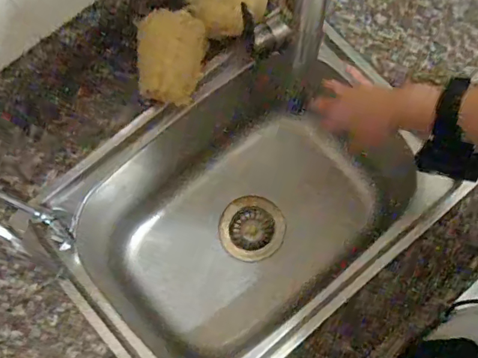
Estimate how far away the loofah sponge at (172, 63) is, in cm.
59.6
